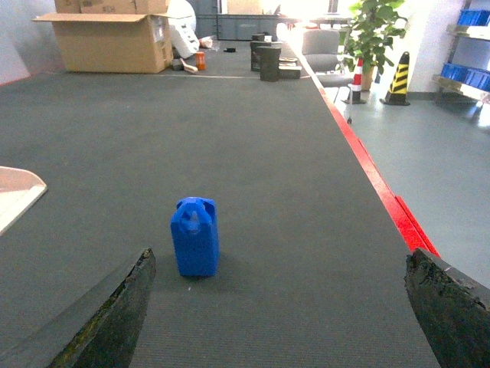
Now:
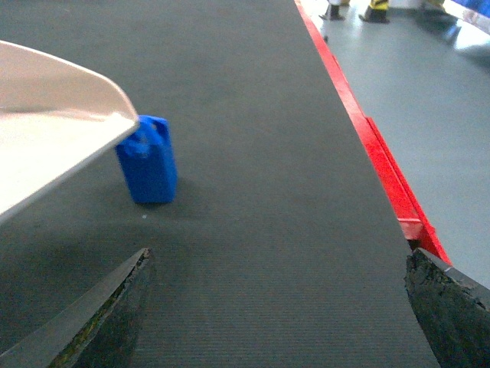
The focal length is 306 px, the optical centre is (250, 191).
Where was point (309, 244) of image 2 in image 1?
[347, 321]
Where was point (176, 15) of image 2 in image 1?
[217, 108]
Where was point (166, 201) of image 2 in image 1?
[210, 274]
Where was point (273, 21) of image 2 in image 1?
[302, 110]
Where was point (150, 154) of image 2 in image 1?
[200, 231]
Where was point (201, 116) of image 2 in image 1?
[240, 196]
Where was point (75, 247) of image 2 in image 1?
hidden
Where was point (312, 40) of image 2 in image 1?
[338, 126]
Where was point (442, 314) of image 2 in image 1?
on the gripper
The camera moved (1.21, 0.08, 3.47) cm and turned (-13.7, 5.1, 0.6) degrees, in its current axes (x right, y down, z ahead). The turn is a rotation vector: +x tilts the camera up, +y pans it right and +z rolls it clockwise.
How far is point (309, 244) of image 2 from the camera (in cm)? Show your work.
In image 1: (347, 321)
Lens distortion: small
Corrected for the turn = (347, 321) rotated by (13.7, -5.1, -0.6) degrees = (313, 238)
Disparity in y = 238 − 244 = -6 px, too small to triangulate
Depth by eye ≈ 31.5 cm
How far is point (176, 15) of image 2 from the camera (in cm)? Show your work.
In image 1: (217, 108)
Lens distortion: small
Corrected for the turn = (217, 108) rotated by (13.7, -5.1, -0.6) degrees = (183, 21)
Disparity in x = 183 − 176 = 7 px, too small to triangulate
Depth by eye ≈ 85.9 cm
